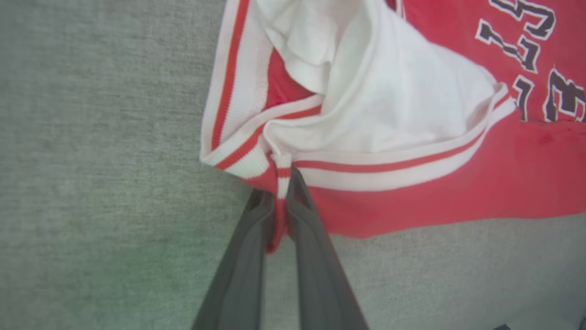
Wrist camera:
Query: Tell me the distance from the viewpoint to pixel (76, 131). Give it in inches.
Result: Its depth is about 3.1 inches.
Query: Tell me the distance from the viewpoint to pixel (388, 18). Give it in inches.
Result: Its depth is about 3.2 inches.
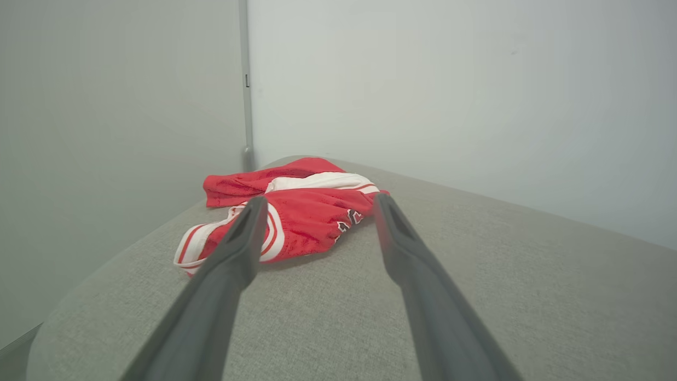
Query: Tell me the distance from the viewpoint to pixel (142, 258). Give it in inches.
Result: Its depth is about 11.2 inches.
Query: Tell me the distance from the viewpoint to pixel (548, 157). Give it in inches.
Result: Its depth is about 23.3 inches.
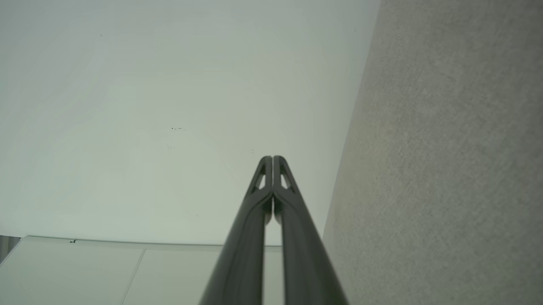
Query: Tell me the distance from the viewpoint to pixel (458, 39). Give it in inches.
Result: Its depth is about 6.0 inches.
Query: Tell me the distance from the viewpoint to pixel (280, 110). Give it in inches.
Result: Its depth is about 25.2 inches.
